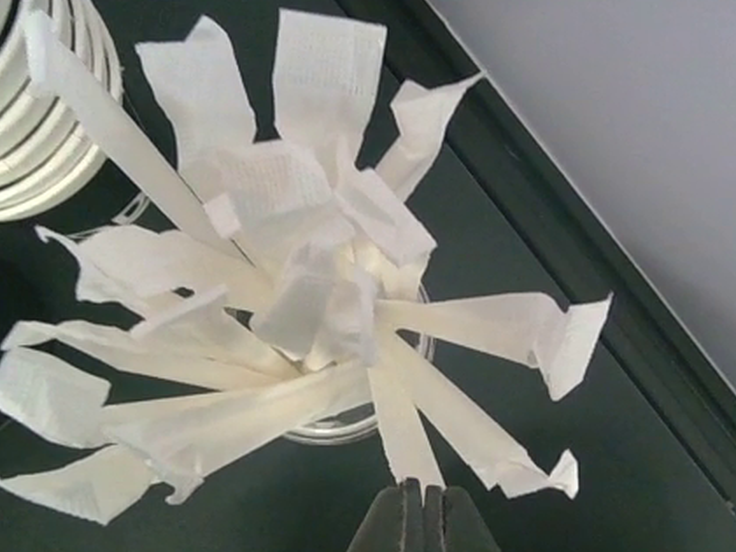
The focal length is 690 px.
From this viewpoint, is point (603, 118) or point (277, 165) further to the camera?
point (603, 118)

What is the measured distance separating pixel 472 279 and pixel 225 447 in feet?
0.731

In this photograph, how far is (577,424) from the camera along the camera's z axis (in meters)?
0.321

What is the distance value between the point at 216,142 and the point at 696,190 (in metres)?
0.240

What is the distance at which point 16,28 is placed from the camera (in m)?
0.149

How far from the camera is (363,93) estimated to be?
99mm

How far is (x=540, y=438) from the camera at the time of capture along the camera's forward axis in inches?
12.60

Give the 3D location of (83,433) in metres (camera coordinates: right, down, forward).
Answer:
(-0.040, 0.022, 0.098)

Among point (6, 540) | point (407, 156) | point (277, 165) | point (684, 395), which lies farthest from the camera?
point (684, 395)

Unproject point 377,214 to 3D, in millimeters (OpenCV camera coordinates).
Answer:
(2, -9, 101)

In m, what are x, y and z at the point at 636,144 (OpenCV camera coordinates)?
(0.121, -0.059, 0.302)

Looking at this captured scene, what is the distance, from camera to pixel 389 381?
0.454 ft

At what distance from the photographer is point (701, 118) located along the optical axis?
256 mm

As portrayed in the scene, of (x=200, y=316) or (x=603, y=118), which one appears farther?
(x=603, y=118)

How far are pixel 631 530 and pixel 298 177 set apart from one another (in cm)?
29.4

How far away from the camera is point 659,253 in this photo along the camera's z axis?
1.133 ft

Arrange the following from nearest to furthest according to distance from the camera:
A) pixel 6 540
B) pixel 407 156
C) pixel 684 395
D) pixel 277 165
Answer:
pixel 277 165 → pixel 407 156 → pixel 6 540 → pixel 684 395

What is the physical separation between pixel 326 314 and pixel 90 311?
0.241 meters

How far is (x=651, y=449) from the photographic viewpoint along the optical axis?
32.2 cm

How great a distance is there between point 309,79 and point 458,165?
0.255 metres

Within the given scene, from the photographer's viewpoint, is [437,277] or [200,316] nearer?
[200,316]

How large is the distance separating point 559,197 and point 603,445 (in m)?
0.132

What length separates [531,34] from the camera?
1.039 feet
